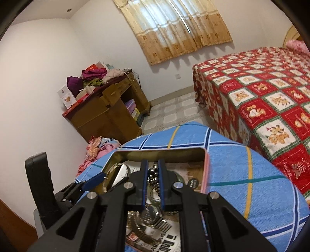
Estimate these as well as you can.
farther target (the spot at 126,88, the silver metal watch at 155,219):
spot at 126,88
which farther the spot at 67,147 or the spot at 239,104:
spot at 67,147
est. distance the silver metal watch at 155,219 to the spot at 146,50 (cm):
199.2
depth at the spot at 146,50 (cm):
154.9
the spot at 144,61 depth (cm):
170.5
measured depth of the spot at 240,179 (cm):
11.8
